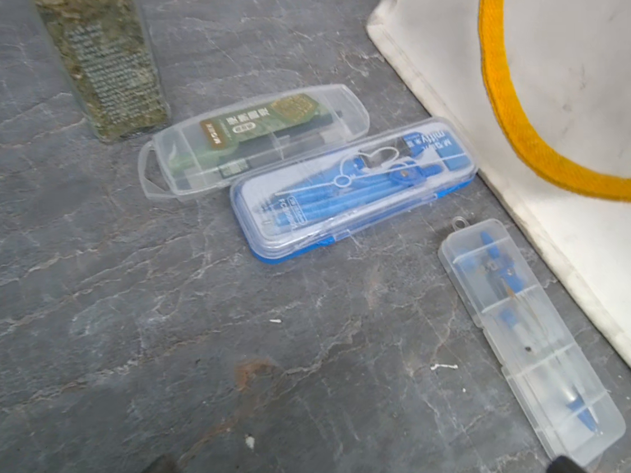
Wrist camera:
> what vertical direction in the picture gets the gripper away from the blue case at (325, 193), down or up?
Down.
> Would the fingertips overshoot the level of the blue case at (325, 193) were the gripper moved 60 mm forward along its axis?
No.
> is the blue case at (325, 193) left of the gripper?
Yes.
